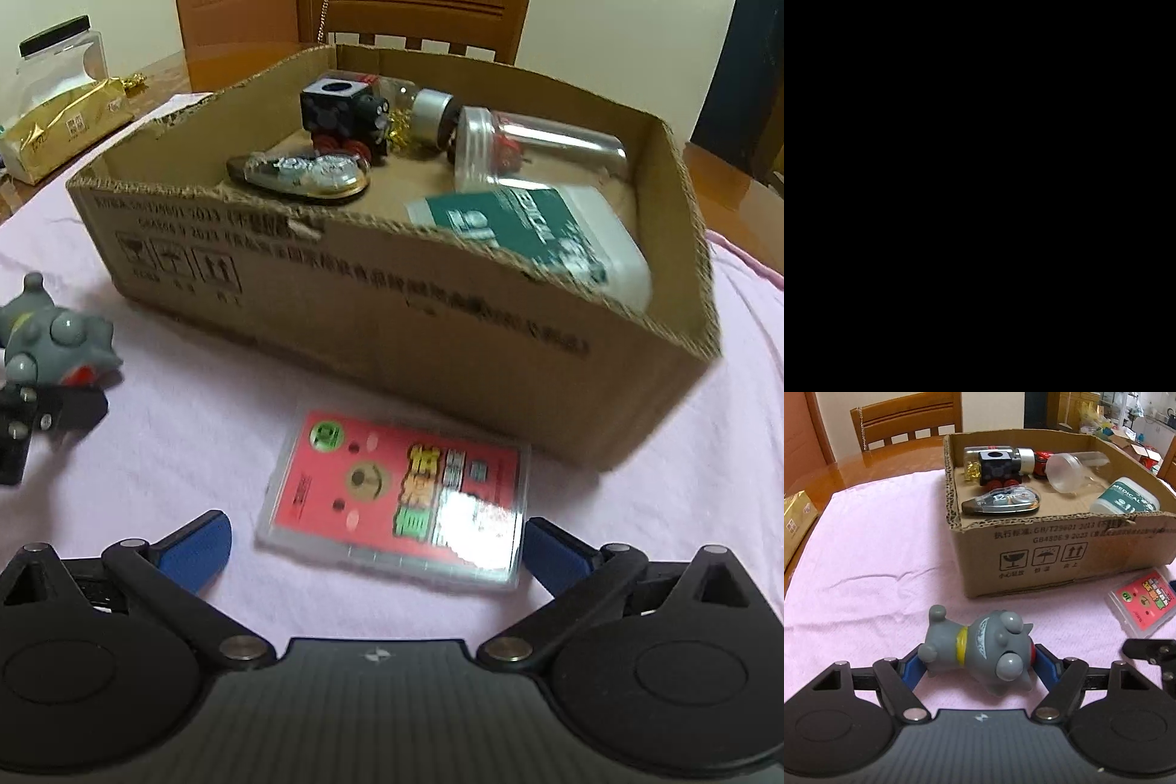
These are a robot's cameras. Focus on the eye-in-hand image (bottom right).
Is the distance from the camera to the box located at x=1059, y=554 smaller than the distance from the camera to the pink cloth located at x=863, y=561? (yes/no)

yes

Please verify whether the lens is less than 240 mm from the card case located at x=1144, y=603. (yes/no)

yes

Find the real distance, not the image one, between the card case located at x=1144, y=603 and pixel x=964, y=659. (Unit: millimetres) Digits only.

172

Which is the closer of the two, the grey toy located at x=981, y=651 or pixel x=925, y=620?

grey toy located at x=981, y=651

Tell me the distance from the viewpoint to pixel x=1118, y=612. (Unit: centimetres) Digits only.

17.3

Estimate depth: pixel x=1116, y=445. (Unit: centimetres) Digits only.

216.5

